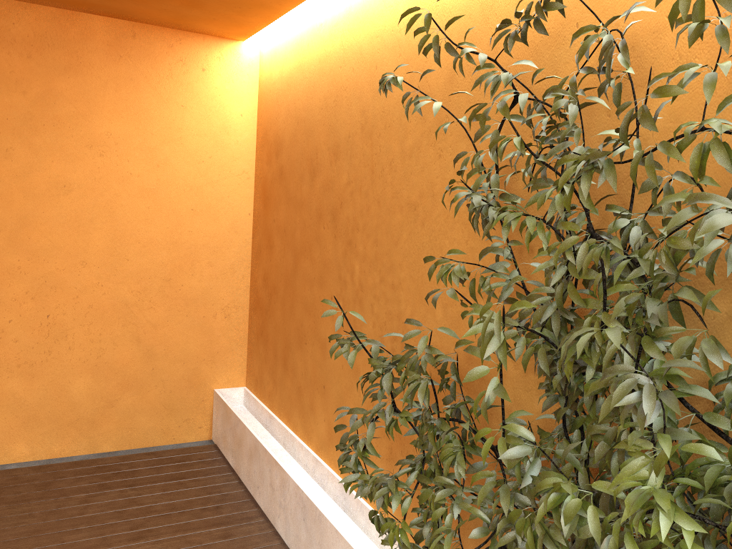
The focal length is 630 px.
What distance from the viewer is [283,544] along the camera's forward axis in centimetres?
346

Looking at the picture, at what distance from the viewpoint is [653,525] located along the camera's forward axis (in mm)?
1132

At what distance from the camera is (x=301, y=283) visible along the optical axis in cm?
395

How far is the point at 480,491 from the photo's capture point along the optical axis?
1605 mm

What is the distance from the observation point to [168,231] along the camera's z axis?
455 centimetres

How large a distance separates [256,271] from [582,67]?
3.33m

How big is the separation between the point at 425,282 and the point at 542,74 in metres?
0.98

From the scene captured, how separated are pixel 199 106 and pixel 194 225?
85 centimetres

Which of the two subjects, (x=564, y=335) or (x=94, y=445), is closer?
(x=564, y=335)

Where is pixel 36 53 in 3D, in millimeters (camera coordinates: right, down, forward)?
(-2093, -1402, 4031)

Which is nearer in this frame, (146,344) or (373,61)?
(373,61)

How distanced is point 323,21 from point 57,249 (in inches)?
90.6

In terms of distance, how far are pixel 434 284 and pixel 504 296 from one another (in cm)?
78

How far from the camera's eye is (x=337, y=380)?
137 inches

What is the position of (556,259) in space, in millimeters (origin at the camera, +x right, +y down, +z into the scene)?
(471, -38, 1568)

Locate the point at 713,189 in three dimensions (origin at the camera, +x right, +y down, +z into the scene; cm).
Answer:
(86, -21, 157)

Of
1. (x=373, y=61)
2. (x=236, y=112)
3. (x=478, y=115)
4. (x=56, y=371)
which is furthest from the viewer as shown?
(x=236, y=112)

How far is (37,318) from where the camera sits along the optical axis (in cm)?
423

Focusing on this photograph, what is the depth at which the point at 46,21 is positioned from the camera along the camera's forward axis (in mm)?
4032

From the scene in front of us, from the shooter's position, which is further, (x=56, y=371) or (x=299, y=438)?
(x=56, y=371)

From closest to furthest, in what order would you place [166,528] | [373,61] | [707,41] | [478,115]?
[707,41], [478,115], [373,61], [166,528]

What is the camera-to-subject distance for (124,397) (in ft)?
14.9

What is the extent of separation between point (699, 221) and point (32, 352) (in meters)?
4.22
